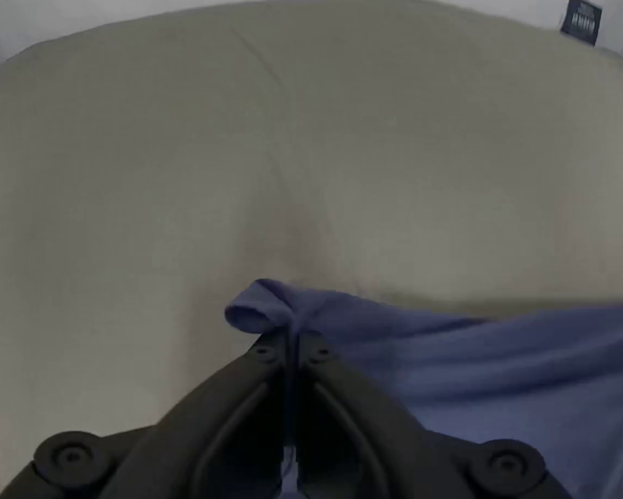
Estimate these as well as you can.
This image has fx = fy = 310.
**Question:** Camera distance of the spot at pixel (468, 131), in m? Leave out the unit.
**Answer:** 0.255

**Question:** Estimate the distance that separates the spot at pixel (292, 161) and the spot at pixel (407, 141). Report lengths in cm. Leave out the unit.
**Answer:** 10.1

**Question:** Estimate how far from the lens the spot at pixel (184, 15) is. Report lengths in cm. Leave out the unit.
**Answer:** 49.2

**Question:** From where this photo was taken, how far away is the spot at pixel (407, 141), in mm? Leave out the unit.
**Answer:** 244

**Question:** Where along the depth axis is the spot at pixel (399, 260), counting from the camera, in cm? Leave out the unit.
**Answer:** 18.8

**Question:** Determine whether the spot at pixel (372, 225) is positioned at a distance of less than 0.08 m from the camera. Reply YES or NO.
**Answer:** NO

